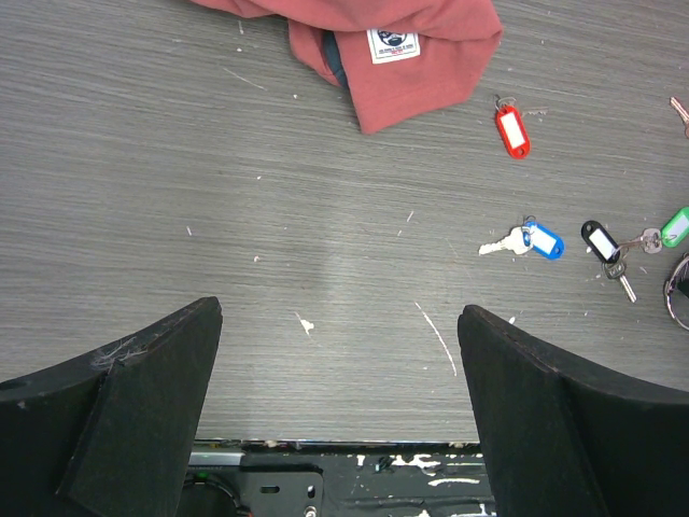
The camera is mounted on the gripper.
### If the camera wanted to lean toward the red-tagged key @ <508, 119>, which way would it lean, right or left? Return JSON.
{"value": "right"}

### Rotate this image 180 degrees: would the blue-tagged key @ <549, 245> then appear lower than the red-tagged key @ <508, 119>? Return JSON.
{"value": "no"}

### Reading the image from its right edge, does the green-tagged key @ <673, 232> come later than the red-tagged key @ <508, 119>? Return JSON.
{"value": "no"}

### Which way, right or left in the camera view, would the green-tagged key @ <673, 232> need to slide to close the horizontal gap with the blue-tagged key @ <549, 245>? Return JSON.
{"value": "left"}

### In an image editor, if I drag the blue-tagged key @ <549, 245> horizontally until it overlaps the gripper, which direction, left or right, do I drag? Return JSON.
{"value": "left"}

